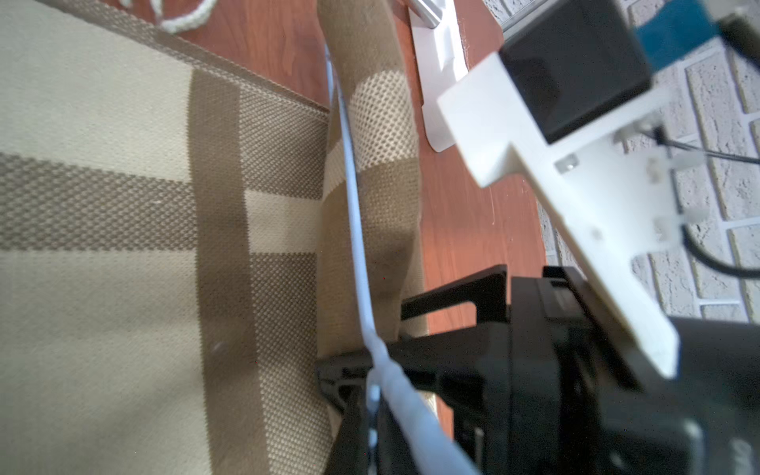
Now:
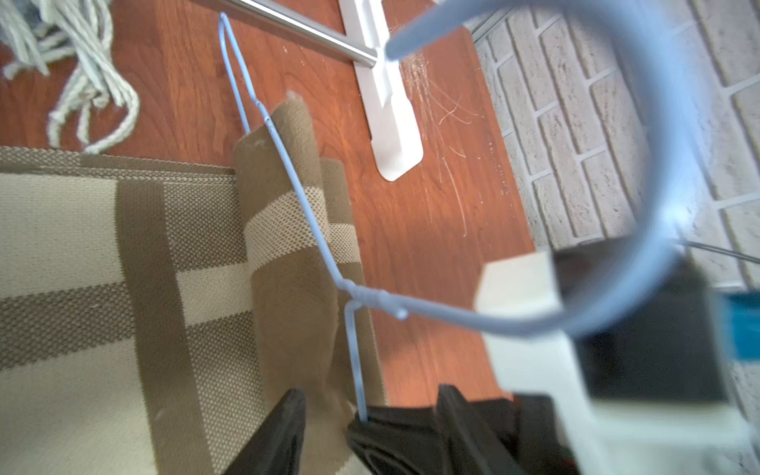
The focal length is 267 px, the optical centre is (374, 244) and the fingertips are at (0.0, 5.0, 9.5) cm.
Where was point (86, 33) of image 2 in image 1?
out of view
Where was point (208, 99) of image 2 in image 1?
[279, 12]
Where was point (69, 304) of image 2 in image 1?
[129, 192]
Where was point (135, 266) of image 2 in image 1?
[204, 169]
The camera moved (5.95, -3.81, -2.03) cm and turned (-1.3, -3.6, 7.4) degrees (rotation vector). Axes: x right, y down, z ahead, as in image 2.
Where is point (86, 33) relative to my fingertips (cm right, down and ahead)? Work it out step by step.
Match in image 1: out of view, so can't triangulate
Depth ≈ 15.0 cm
Right of the camera ≈ -16.1 cm
Down from the camera ≈ -11.2 cm
From the fingertips = (right, down, depth) − fingertips = (-16.1, -11.2, 15.0) − (0.0, 5.0, 9.5) = (-16.1, -16.2, 5.5) cm
Would closing now pinch that exact spot? no
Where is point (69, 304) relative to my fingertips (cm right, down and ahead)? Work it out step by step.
Match in image 1: (129, 192)
Lens distortion: small, but non-square pixels can throw off triangulation
Depth ≈ 13.5 cm
Right of the camera ≈ -15.4 cm
Down from the camera ≈ 2.8 cm
From the fingertips = (right, down, depth) − fingertips = (-15.4, 2.8, 13.5) − (0.0, 5.0, 9.5) = (-15.4, -2.2, 4.0) cm
Would closing now pinch that exact spot? no
